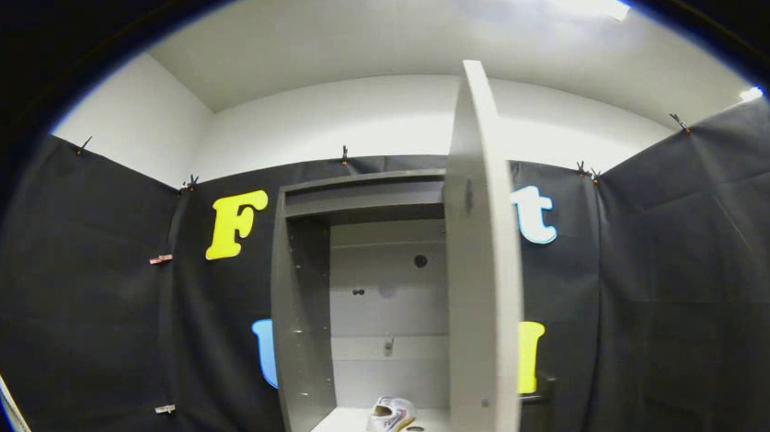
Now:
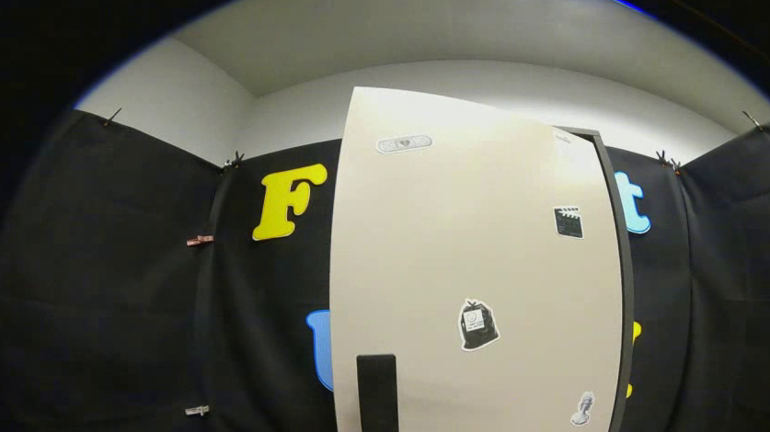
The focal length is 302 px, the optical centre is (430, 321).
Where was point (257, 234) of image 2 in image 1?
[209, 254]
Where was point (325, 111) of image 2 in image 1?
[271, 135]
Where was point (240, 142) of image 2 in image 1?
[196, 163]
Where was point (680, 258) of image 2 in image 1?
[589, 264]
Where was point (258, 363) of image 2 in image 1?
[213, 367]
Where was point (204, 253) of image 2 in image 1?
[165, 270]
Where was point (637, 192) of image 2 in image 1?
[547, 204]
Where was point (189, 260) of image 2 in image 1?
[153, 277]
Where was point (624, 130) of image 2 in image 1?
[547, 144]
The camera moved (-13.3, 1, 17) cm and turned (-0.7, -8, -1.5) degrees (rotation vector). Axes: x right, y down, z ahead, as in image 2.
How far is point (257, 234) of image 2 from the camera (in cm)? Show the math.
In image 1: (209, 254)
Lens distortion: too large to triangulate
Depth ≈ 96.4 cm
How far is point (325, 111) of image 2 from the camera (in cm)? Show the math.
In image 1: (271, 135)
Lens distortion: too large to triangulate
Depth ≈ 107.2 cm
